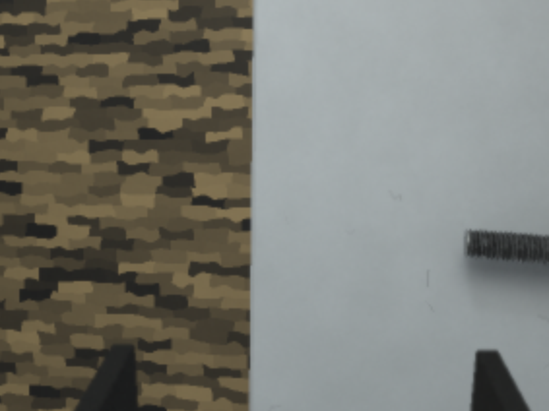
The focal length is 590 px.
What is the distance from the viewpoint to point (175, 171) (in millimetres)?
892

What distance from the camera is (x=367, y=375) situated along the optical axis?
0.22 metres

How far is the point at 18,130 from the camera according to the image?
945 millimetres

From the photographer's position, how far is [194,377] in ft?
2.98

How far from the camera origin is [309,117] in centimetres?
21.3

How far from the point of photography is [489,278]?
20.3 centimetres
